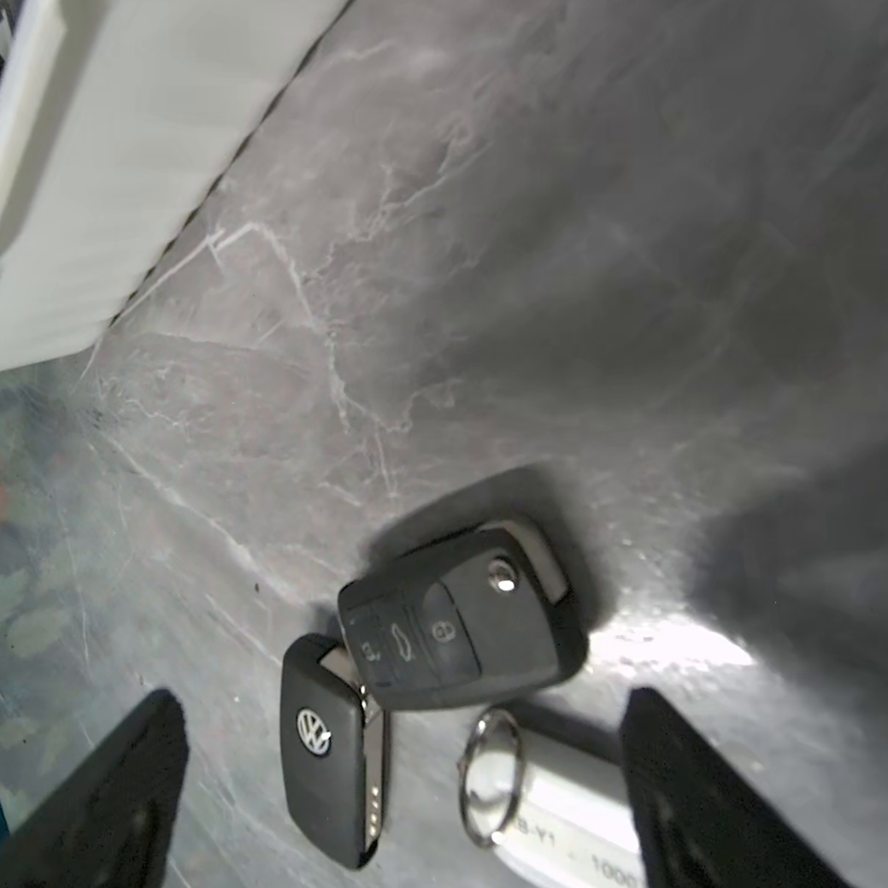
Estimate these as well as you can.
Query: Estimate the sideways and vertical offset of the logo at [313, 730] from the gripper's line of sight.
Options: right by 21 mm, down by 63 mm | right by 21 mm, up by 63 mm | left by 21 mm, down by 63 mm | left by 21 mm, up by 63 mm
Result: left by 21 mm, down by 63 mm
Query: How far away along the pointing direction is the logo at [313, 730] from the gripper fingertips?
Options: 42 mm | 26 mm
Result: 42 mm
